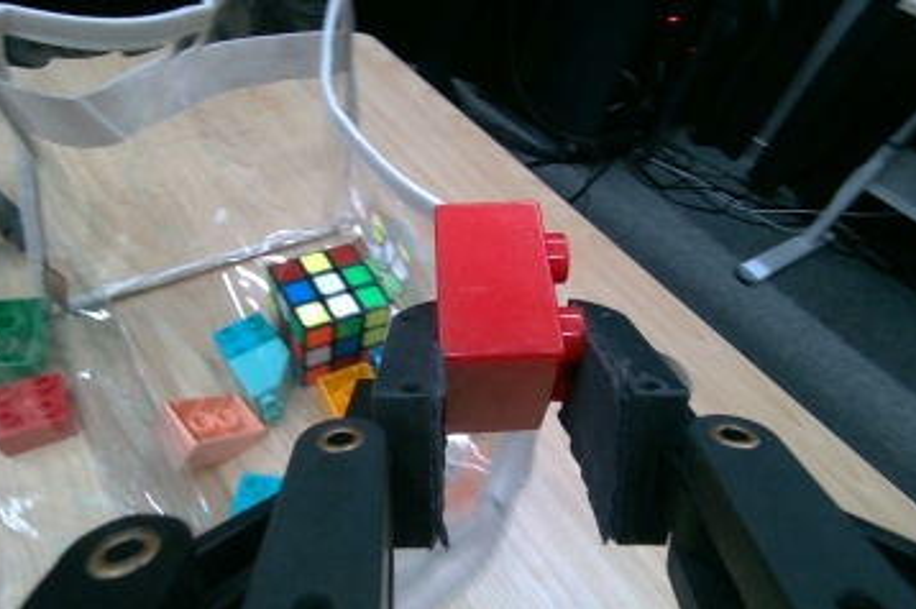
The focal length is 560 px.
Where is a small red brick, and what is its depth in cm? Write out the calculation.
Pixel: (31, 413)
Opposite edges: (21, 379), (39, 445)
Apparent size = sqrt((39 - 21)^2 + (445 - 379)^2) = 68 px
Actual size: about 3.6 cm
Depth = focal length * actual size / apparent size = 560 * 3.6 / 68 = 29.6 cm
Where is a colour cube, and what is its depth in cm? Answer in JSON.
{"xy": [331, 303], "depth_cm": 32.1}
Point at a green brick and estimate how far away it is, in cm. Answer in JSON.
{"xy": [3, 339], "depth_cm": 30.2}
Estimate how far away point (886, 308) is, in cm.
173.5
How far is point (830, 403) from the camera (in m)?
1.412
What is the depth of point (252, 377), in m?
0.306
